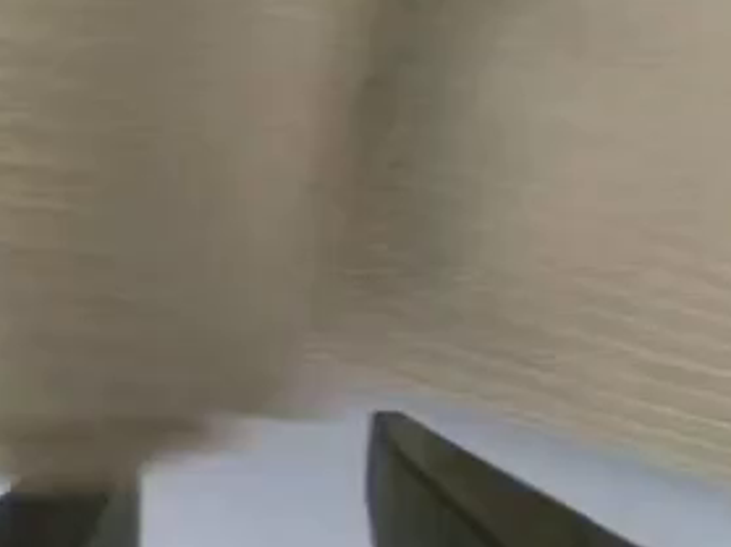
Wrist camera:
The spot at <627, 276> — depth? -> 14.1 cm
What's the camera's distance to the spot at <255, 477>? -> 14.7 cm
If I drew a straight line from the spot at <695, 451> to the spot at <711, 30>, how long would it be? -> 6.4 cm
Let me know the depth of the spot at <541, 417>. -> 14.5 cm
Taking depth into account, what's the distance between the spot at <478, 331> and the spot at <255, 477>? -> 4.5 cm
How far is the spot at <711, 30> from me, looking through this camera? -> 13.4 cm
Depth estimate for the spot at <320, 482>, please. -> 14.7 cm
